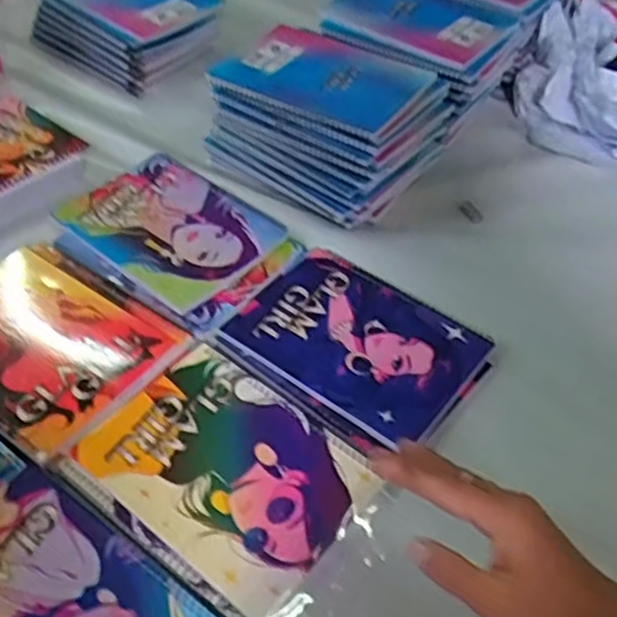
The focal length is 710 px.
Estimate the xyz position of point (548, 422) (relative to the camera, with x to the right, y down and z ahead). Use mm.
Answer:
(198, 94, 589)

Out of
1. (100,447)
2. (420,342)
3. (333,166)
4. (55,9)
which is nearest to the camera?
(100,447)

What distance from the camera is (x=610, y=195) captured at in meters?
0.767

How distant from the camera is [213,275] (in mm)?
660

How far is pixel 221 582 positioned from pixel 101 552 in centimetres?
8.5

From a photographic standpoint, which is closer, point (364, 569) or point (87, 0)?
point (364, 569)

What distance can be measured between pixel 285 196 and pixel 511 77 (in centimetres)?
38.1

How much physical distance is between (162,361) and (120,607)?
0.666 feet

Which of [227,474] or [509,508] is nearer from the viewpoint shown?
[509,508]

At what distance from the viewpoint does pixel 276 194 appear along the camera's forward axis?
74.5 cm

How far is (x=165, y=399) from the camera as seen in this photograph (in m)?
0.570

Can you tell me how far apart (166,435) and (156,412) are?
24 millimetres

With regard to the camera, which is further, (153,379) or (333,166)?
(333,166)

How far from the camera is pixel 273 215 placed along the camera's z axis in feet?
2.477

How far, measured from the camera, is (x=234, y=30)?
3.500 ft

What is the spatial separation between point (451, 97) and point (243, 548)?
1.711 ft

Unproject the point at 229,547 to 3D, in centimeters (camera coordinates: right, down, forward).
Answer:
(-5.4, 16.4, 48.7)

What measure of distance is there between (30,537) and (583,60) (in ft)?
2.442

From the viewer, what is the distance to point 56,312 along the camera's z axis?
24.37 inches

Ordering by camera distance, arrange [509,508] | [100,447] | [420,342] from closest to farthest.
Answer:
1. [509,508]
2. [100,447]
3. [420,342]

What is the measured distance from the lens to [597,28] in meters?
0.866

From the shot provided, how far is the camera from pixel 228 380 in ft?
1.919

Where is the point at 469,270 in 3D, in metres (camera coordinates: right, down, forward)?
(0.157, -0.037, 0.694)
